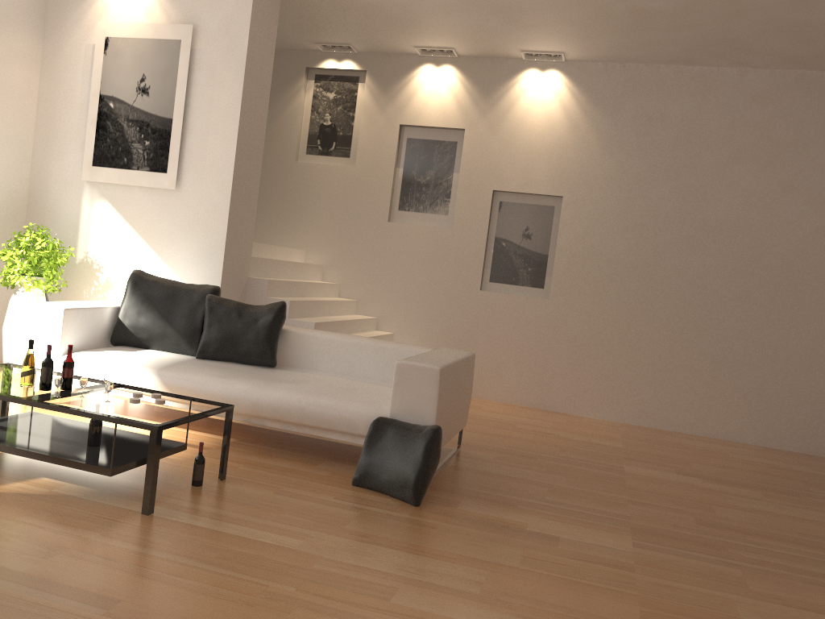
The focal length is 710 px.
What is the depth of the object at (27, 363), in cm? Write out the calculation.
Edge pixels: (31, 339), (26, 387)
Physical span: about 25.5 cm
Span in pixels = sqrt((31 - 26)^2 + (387 - 339)^2) = 48 px
Depth = focal length * physical span / span in pixels = 710 * 25.5 / 48 = 377.2 cm
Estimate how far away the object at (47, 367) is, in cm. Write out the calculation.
Edge pixels: (49, 344), (45, 390)
Physical span: about 24.7 cm
Span in pixels = sqrt((49 - 45)^2 + (390 - 344)^2) = 46 px
Depth = focal length * physical span / span in pixels = 710 * 24.7 / 46 = 381.2 cm
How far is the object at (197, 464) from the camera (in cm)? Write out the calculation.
Edge pixels: (201, 441), (196, 486)
Physical span: about 24.6 cm
Span in pixels = sqrt((201 - 196)^2 + (486 - 441)^2) = 45 px
Depth = focal length * physical span / span in pixels = 710 * 24.6 / 45 = 388.1 cm
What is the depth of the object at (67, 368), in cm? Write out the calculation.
Edge pixels: (70, 344), (66, 391)
Physical span: about 25.5 cm
Span in pixels = sqrt((70 - 66)^2 + (391 - 344)^2) = 47 px
Depth = focal length * physical span / span in pixels = 710 * 25.5 / 47 = 385.2 cm
